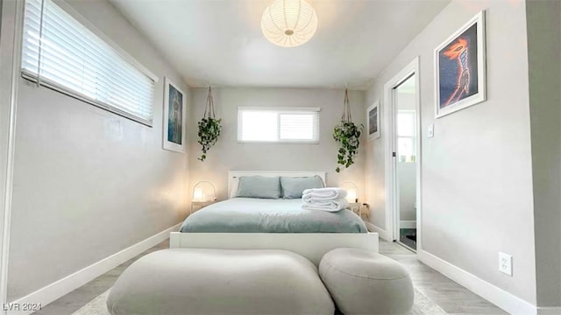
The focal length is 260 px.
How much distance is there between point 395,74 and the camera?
3320 mm

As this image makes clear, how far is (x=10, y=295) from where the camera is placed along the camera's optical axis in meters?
1.45

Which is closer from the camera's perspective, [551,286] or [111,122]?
[551,286]

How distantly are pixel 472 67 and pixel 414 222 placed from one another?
320cm

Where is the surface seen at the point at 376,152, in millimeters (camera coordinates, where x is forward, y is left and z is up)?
(3971, -1453, 73)

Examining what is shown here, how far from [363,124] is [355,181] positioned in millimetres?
990

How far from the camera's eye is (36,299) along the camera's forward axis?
62.6 inches

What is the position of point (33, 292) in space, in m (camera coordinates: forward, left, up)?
(1.58, 1.48, -0.81)

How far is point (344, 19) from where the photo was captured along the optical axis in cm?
246

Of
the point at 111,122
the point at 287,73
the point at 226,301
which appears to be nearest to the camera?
the point at 226,301

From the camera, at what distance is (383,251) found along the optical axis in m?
3.00

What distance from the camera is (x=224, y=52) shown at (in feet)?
10.4

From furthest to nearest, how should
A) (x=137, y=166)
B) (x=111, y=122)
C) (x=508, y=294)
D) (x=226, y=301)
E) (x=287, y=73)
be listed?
(x=287, y=73), (x=137, y=166), (x=111, y=122), (x=508, y=294), (x=226, y=301)

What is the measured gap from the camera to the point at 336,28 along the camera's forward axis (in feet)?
8.55

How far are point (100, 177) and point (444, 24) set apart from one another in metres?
3.25

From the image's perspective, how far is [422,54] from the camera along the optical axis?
2719 mm

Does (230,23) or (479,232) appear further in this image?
(230,23)

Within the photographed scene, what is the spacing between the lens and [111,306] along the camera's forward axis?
55.7 inches

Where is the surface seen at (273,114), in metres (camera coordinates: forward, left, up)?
(4.53, 0.13, 0.75)

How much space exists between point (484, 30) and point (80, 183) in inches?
124

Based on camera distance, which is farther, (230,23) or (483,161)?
(230,23)

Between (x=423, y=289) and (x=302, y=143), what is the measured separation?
288 cm

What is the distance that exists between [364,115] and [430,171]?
2189 mm
